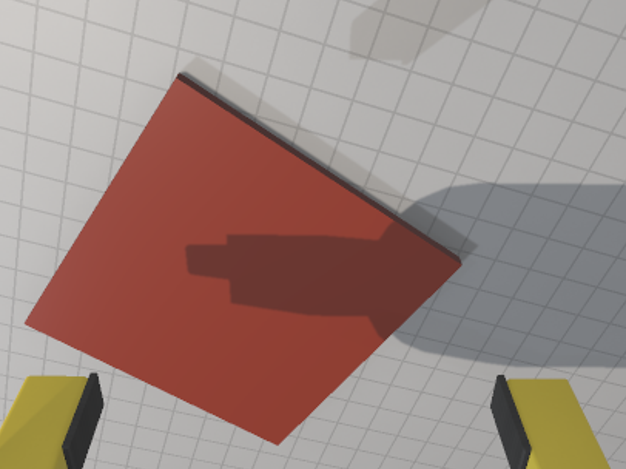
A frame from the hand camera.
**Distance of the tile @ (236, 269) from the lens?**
19.7 cm.

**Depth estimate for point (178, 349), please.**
21.3 cm.

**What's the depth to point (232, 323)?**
20.8 cm.

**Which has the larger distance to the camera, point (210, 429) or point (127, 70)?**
Point (210, 429).

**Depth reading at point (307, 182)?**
18.2 cm.

